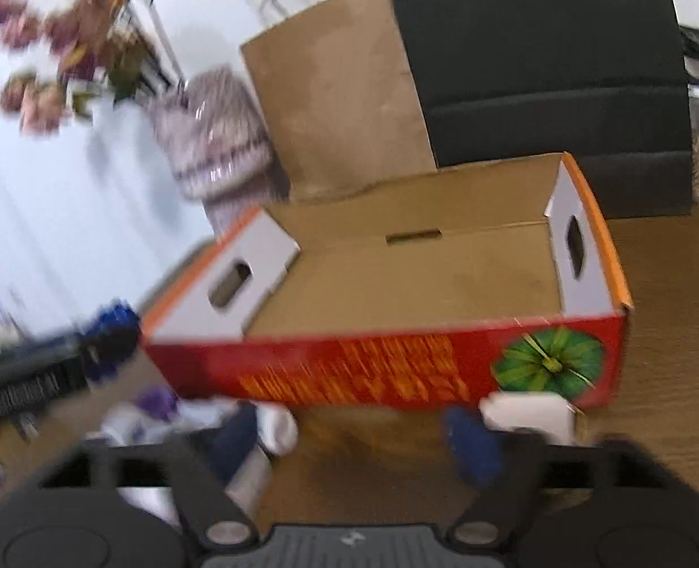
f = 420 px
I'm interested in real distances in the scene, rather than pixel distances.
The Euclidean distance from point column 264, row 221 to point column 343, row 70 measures 191 millimeters.
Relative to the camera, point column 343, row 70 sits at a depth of 415 millimeters.
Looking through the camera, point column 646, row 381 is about 202 millimeters away.
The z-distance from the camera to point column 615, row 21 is 253 millimeters.
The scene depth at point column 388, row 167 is 448 millimeters.
